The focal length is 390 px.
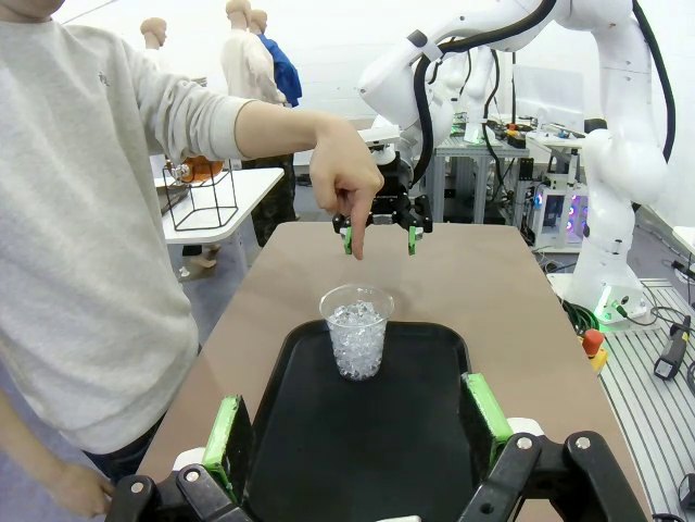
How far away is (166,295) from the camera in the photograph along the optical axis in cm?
51.8

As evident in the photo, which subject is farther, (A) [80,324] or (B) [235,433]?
(A) [80,324]

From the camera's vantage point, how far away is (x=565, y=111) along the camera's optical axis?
6.420ft

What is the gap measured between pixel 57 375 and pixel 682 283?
3.26 meters

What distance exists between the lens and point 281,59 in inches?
90.54

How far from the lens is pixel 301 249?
2.756ft

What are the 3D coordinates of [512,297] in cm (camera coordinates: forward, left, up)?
(67.2, -28.4, -2.8)

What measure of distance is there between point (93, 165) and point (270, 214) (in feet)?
6.89

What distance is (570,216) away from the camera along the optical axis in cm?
253.4

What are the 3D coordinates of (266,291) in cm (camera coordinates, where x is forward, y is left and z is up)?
(70.2, 16.2, -1.9)

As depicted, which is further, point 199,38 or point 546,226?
point 199,38

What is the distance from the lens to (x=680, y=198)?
2.53 meters

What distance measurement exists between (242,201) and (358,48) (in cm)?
346.4

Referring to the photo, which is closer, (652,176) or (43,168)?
(43,168)

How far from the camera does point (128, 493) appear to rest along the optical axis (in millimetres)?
83

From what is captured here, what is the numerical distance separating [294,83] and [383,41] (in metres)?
1.84

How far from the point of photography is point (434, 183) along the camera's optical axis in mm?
2430
